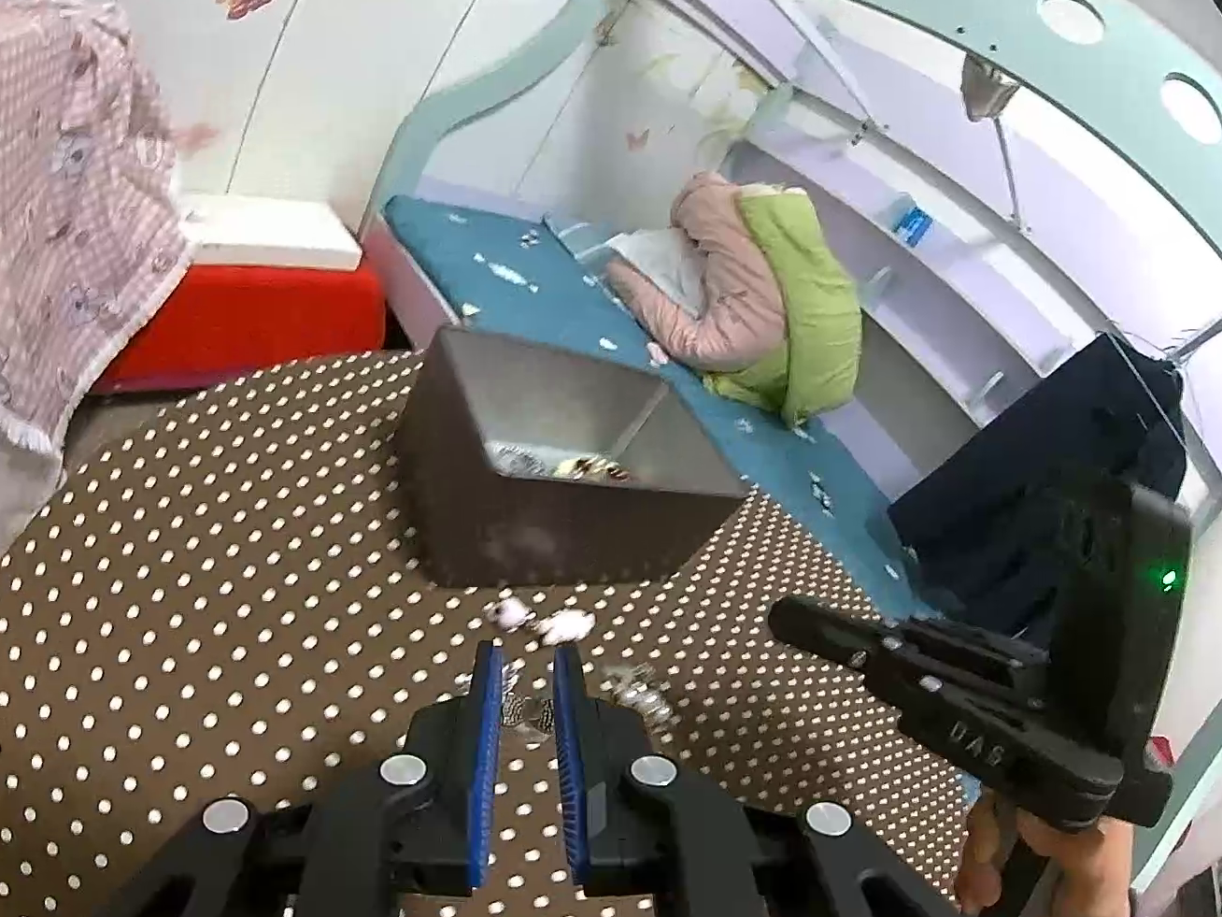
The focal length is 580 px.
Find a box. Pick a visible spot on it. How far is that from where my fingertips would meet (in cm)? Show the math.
Where the fingertips would meet: pixel (524, 665), depth ≈ 13.1 cm
Box: pixel (496, 409), depth ≈ 29.2 cm
Ahead = object depth − fingertip depth = 29.2 − 13.1 = 16.1 cm
Right of the fingertips ≈ -1.5 cm
Down from the fingertips ≈ -8.9 cm
Total distance = √(ahead² + right² + down²) = √(16.1² + (-1.5)² + (-8.9)²) = 18.5 cm
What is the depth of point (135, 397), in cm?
103.9
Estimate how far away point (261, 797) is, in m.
0.146
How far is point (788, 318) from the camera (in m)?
1.209
